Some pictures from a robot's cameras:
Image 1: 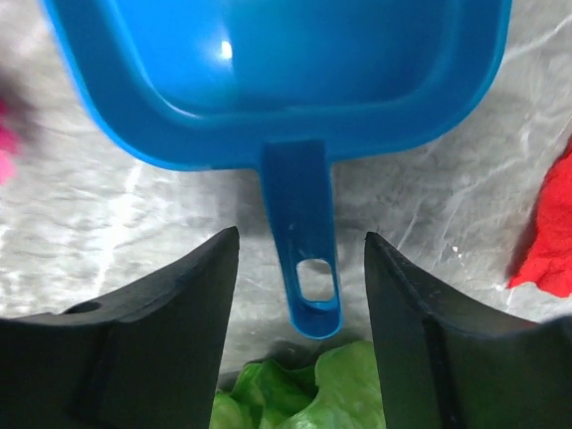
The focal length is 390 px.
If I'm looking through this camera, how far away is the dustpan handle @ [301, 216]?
0.121m.

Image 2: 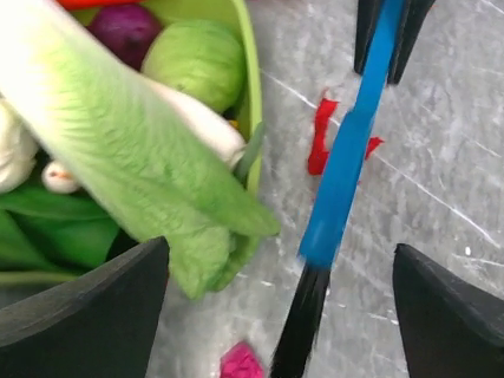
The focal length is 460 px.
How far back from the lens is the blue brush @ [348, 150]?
0.142m.

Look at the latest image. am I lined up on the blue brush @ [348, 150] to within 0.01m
No.

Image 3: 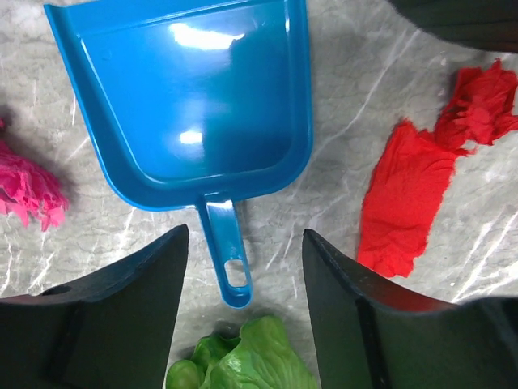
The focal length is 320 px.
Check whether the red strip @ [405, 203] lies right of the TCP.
Yes.

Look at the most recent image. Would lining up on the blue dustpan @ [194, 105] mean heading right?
No.

